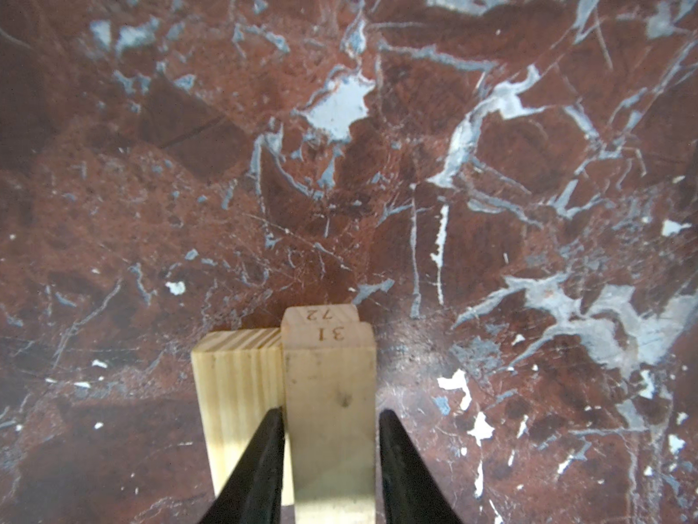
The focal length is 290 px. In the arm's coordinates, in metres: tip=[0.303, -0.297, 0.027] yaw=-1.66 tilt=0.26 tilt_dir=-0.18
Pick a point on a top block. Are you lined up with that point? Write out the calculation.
Top block: at (329, 385)
Going straight down, the gripper lands at: (333, 431)
Error right in the picture ≈ -0.001 m
Error up in the picture ≈ 0.023 m
Picture right, in the arm's axes = (cos(yaw), sin(yaw)) = (cos(-1.66), sin(-1.66)) = (-0.089, -0.996)
Picture up, in the arm's axes = (-sin(yaw), cos(yaw)) = (0.996, -0.089)
Move = error right * picture right + error up * picture up = -0.001 * (-0.089, -0.996) + 0.023 * (0.996, -0.089) = (0.023, -0.001) m
New position = tip + move = (0.303, -0.297) + (0.023, -0.001) = (0.326, -0.298) m
Distance to move = sqrt(0.023^2 + (-0.001)^2) = 0.023 m
Lined up (within 0.02 m)? 0.023 >= 0.02, so no
